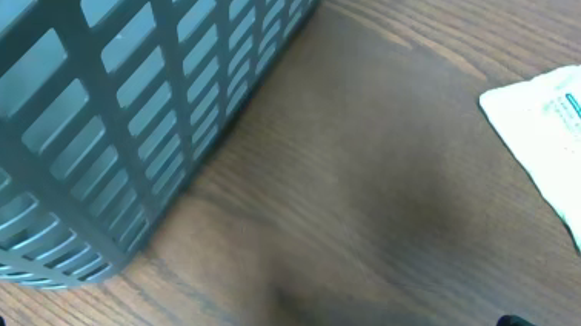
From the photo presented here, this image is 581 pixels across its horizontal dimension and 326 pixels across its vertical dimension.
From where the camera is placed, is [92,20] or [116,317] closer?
[92,20]

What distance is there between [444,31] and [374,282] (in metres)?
0.21

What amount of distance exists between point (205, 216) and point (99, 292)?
8.3 centimetres

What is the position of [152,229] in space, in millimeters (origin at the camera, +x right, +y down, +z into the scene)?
(-90, 44, 319)

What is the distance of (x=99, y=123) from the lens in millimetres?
174

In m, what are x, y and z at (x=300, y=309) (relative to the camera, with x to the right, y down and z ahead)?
(0.005, 0.090, 0.306)

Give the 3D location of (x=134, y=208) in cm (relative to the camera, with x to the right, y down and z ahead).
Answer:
(-8.1, 2.3, 25.1)

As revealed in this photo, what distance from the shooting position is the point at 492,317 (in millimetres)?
309

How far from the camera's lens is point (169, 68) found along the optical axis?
19.9cm

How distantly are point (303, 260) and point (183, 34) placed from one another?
0.18 m

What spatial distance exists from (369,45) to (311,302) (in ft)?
0.67

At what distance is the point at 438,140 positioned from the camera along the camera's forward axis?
1.188 ft

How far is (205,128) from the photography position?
0.29 m

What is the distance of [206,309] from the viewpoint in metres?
0.30

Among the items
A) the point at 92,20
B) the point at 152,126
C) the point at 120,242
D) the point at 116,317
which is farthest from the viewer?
the point at 116,317

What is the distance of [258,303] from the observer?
0.31 metres

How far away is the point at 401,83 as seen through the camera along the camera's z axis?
1.256 feet

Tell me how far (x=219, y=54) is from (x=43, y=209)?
111mm

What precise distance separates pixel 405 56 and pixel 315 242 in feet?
0.55

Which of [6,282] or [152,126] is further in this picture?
[6,282]

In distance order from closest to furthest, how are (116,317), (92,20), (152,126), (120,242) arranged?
(92,20) < (152,126) < (120,242) < (116,317)

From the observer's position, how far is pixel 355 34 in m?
0.40

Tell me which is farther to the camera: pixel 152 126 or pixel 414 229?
pixel 414 229
